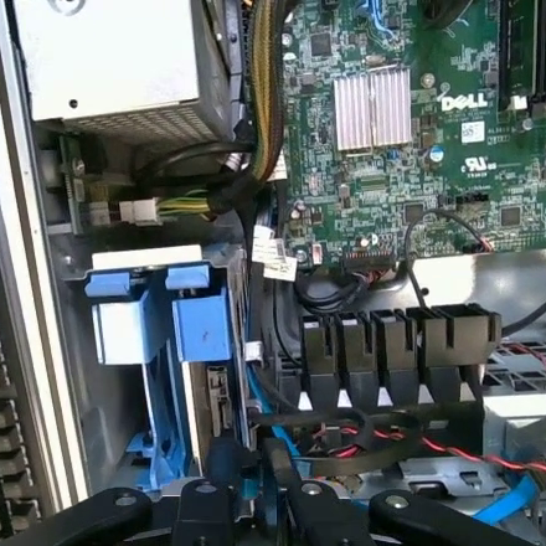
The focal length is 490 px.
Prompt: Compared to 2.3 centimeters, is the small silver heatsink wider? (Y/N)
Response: Y

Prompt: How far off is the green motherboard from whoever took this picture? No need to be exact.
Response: Roughly 30 centimeters

